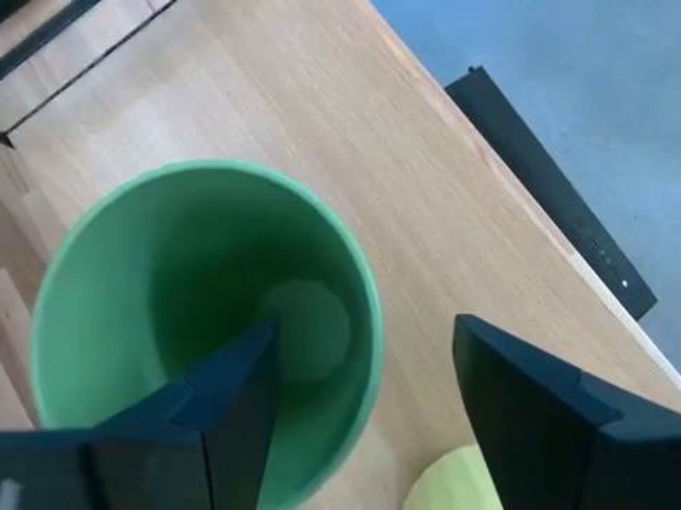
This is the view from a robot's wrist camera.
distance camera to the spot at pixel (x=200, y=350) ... 6.7 inches
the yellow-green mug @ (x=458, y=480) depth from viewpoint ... 8.4 inches
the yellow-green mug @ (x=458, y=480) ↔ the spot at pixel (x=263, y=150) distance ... 7.5 inches
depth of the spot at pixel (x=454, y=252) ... 9.0 inches
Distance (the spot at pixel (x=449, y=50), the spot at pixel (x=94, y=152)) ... 48.5 inches
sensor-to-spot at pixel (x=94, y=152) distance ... 10.2 inches
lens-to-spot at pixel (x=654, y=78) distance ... 47.5 inches
